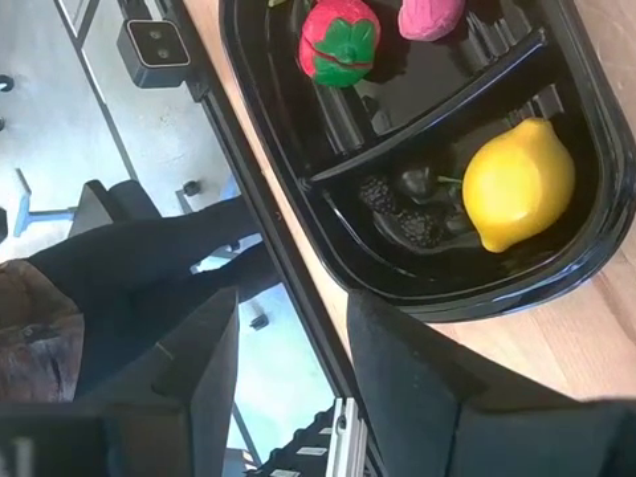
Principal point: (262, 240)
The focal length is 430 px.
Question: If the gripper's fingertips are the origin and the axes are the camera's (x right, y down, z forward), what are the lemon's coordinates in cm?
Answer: (9.7, -4.6, 6.8)

